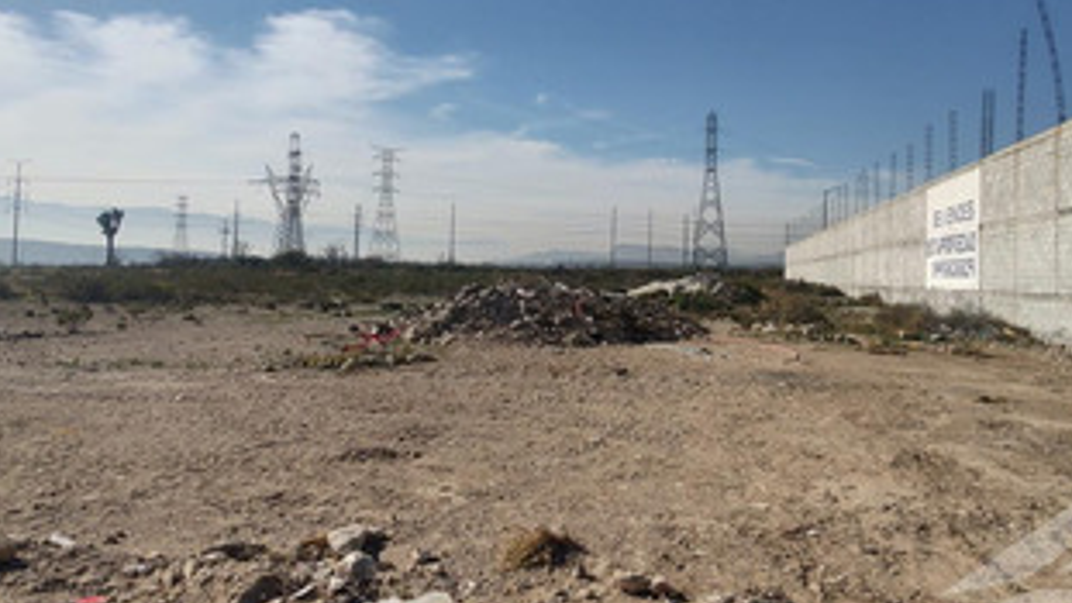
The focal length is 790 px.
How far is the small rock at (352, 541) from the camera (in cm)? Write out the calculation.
Edge pixels: (326, 540), (387, 538)
Real size: about 37.5 cm
Apparent size = sqrt((387 - 326)^2 + (540 - 538)^2) = 61 px
Depth = focal length * real size / apparent size = 790 * 37.5 / 61 = 485.7 cm
